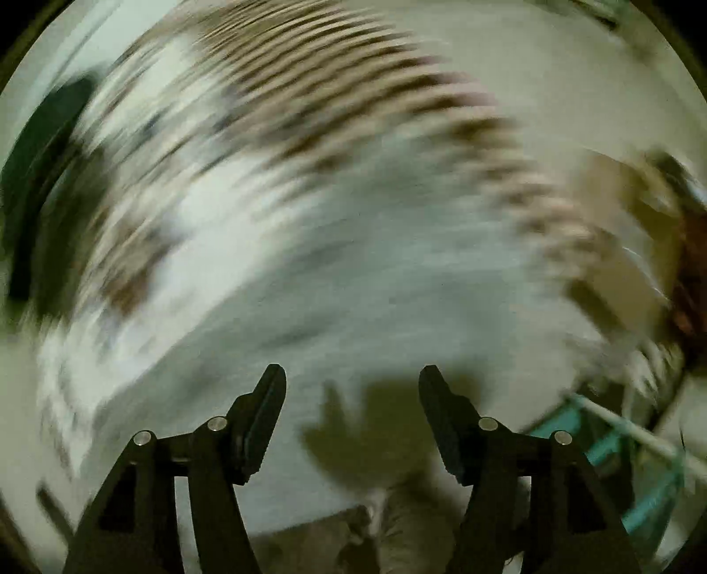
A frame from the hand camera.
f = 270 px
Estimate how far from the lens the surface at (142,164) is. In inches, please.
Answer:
roughly 7.1 in
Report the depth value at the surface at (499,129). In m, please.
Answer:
roughly 0.149 m
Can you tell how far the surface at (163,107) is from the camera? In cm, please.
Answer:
roughly 18.5 cm
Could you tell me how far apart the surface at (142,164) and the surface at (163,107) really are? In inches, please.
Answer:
roughly 3.3 in
